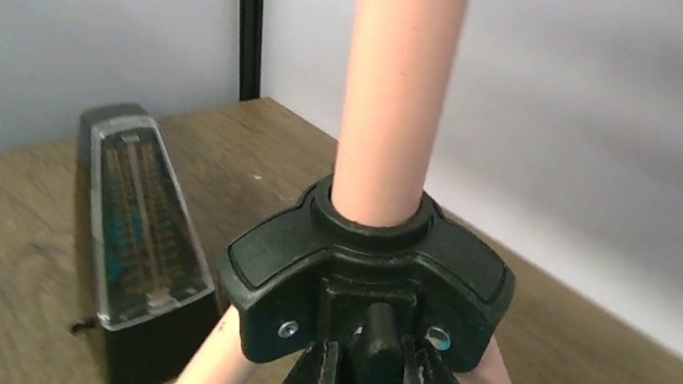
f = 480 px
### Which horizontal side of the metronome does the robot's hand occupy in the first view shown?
Right.

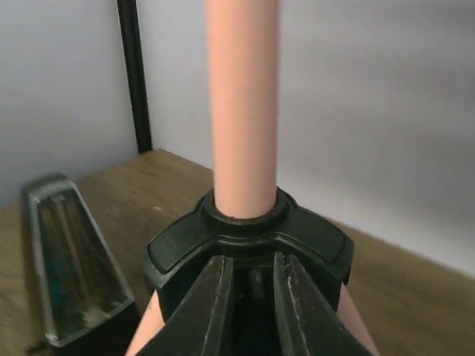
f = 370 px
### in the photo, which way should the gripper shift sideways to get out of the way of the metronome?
Right.

